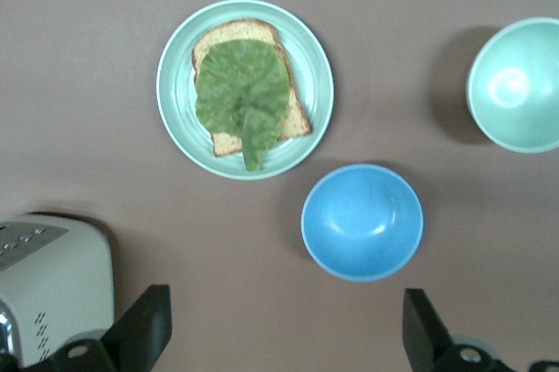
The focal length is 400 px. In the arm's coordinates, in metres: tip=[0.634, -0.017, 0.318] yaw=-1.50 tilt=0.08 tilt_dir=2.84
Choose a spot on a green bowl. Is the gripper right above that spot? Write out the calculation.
Green bowl: pixel (535, 80)
Where the gripper would land: (311, 169)
Gap right in the image ≈ 0.251 m
Gap up in the image ≈ 0.101 m
Image right, in the arm's axes = (cos(yaw), sin(yaw)) = (cos(-1.50), sin(-1.50)) = (0.071, -0.997)
Image up, in the arm's axes = (-sin(yaw), cos(yaw)) = (0.997, 0.071)
Move = gap right × image right + gap up × image up = 0.251 × (0.071, -0.997) + 0.101 × (0.997, 0.071) = (0.119, -0.243) m
Target = tip + move = (0.634, -0.017) + (0.119, -0.243) = (0.753, -0.260) m
Length of the move = √(0.119² + (-0.243)²) = 0.271 m
Lined up (within 0.02 m)? 0.271 ≥ 0.02, so no
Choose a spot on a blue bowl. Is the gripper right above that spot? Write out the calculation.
Blue bowl: pixel (362, 212)
Where the gripper would land: (311, 169)
Gap right in the image ≈ 0.060 m
Gap up in the image ≈ -0.053 m
Image right, in the arm's axes = (cos(yaw), sin(yaw)) = (cos(-1.50), sin(-1.50)) = (0.071, -0.997)
Image up, in the arm's axes = (-sin(yaw), cos(yaw)) = (0.997, 0.071)
Move = gap right × image right + gap up × image up = 0.060 × (0.071, -0.997) + (-0.053) × (0.997, 0.071) = (-0.049, -0.064) m
Target = tip + move = (0.634, -0.017) + (-0.049, -0.064) = (0.585, -0.081) m
Length of the move = √((-0.049)² + (-0.064)²) = 0.081 m
Lined up (within 0.02 m)? 0.081 ≥ 0.02, so no
